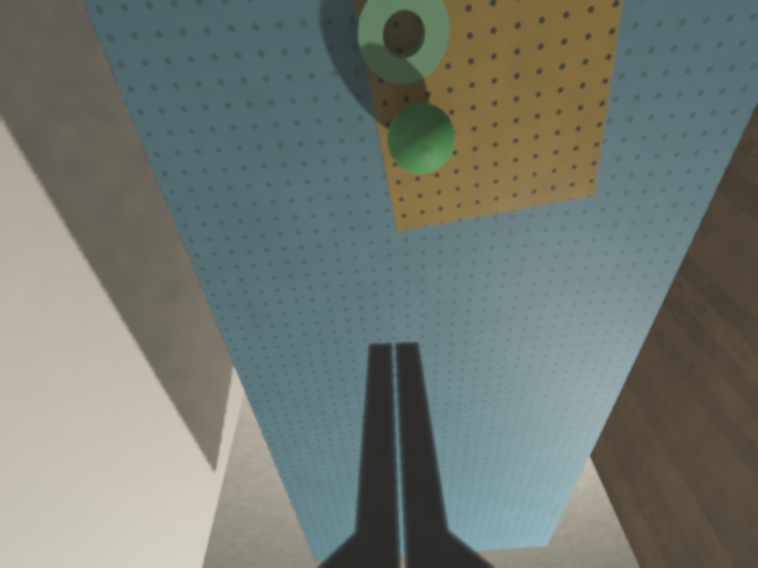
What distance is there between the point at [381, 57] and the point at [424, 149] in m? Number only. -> 0.076
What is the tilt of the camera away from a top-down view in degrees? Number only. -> 39
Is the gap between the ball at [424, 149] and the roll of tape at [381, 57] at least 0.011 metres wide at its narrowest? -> Yes.
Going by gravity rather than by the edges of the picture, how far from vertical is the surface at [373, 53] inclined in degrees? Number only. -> 90
